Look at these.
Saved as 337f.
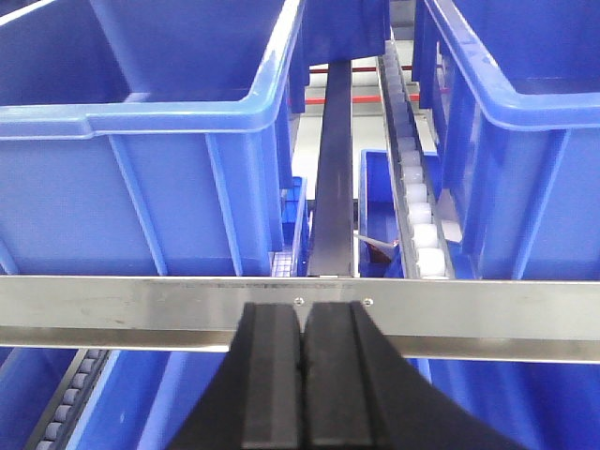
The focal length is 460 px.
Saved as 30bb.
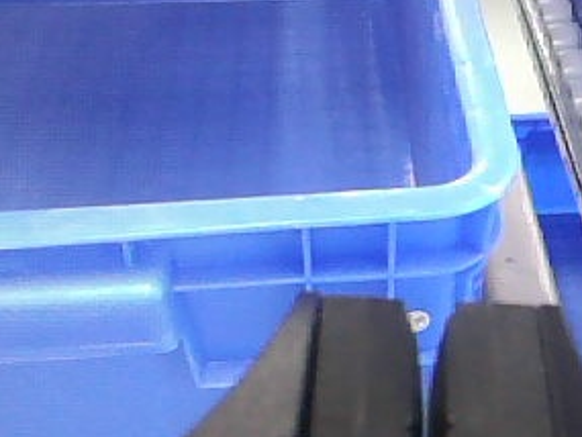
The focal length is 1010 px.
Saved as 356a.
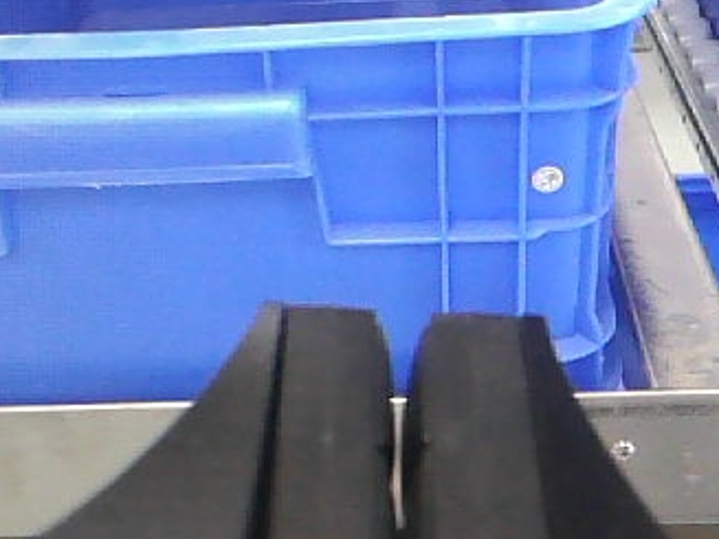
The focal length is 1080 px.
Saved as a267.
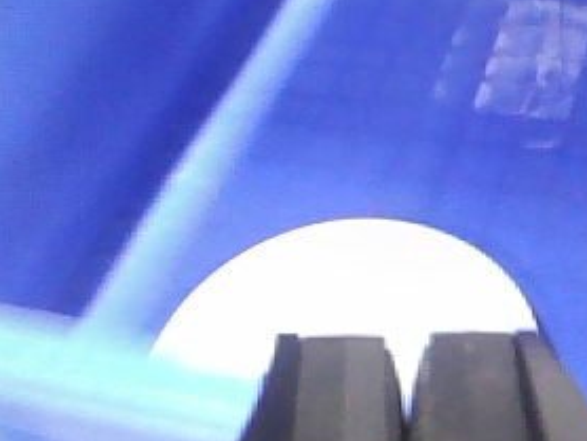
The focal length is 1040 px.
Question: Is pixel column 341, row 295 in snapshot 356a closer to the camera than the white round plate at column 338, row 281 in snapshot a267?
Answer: Yes

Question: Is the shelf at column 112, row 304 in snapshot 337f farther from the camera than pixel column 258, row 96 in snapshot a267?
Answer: No

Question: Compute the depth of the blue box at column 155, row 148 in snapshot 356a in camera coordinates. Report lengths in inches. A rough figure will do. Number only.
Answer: 13

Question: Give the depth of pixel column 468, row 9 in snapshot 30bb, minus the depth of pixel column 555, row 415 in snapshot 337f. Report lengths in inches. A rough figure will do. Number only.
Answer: -15

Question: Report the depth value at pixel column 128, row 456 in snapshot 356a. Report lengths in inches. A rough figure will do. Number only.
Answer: 17

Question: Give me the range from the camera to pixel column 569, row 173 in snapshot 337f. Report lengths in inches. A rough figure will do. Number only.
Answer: 12

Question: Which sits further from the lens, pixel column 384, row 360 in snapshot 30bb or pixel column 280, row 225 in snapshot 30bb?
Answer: pixel column 280, row 225 in snapshot 30bb

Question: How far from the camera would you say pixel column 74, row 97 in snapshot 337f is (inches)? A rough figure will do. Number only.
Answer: 26

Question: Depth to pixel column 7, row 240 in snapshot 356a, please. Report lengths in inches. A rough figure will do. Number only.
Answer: 15

